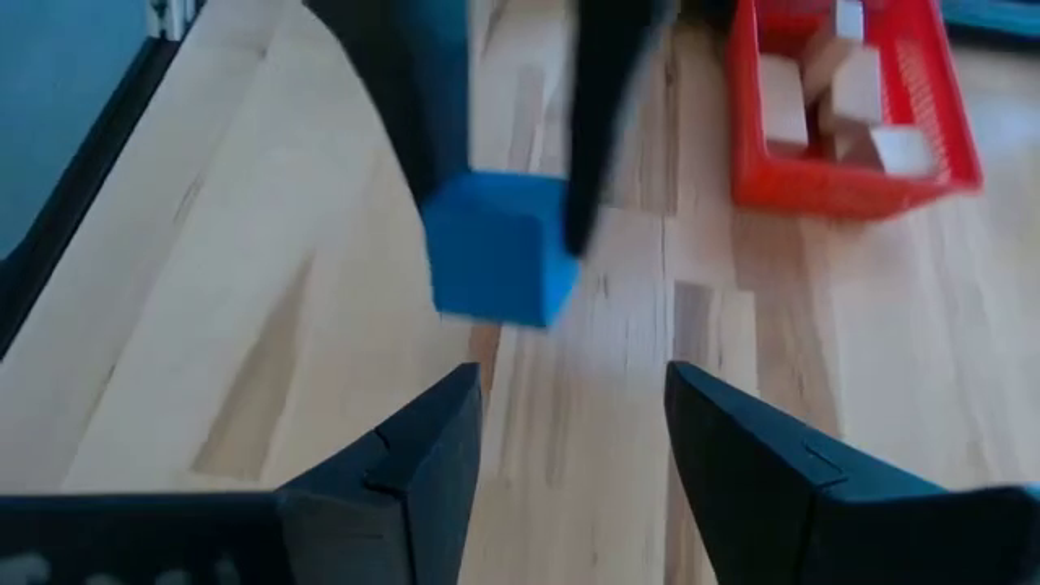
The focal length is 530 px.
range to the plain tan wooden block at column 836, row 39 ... 0.293 m.
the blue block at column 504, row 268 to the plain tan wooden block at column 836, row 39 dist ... 0.282 m.
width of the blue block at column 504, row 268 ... 0.033 m.
